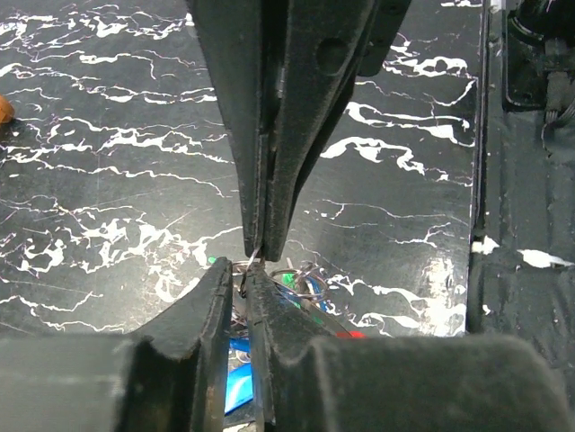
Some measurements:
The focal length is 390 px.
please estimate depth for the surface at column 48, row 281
Its depth is about 11.8 in.
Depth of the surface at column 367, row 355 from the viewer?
Looks like 1.3 in.
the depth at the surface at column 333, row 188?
The depth is 12.6 in.
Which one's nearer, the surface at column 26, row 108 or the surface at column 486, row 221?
The nearer one is the surface at column 486, row 221.
